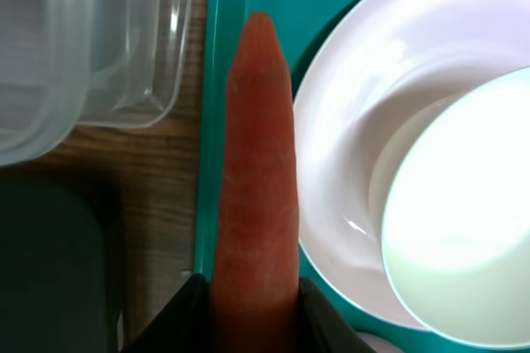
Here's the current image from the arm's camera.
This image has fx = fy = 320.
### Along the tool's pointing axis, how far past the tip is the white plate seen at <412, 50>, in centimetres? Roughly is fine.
Still 9 centimetres.

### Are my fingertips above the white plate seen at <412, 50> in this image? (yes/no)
No.

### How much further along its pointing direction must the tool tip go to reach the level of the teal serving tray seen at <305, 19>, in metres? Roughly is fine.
0.10 metres forward.

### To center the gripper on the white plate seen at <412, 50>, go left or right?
My answer: right.

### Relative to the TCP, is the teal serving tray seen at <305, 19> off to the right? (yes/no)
yes

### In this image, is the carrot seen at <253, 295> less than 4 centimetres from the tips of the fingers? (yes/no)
yes

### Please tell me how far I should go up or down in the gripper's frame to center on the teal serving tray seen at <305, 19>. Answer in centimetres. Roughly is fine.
The gripper should go 7 centimetres up.

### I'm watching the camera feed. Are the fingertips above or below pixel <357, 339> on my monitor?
The fingertips appear above pixel <357, 339> in the photo.

